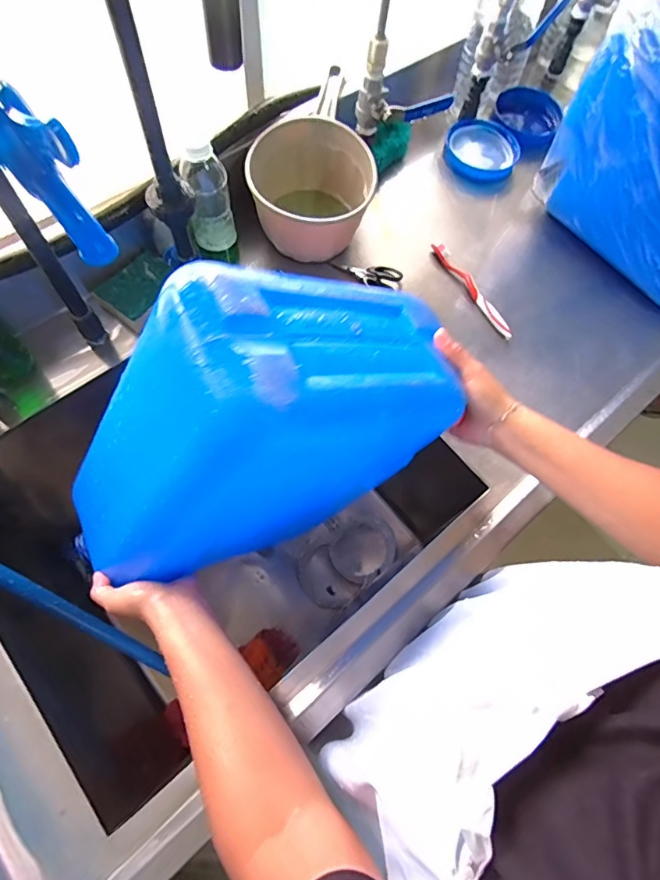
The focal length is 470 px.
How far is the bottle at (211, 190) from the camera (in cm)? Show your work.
Opposite edges: (197, 140), (222, 255)
Real size ≈ 15.0 cm
Size in pixels = sqrt((222 - 197)^2 + (255 - 140)^2) = 118 px
Depth = focal length * real size / size in pixels = 470 * 15.0 / 118 = 59.7 cm
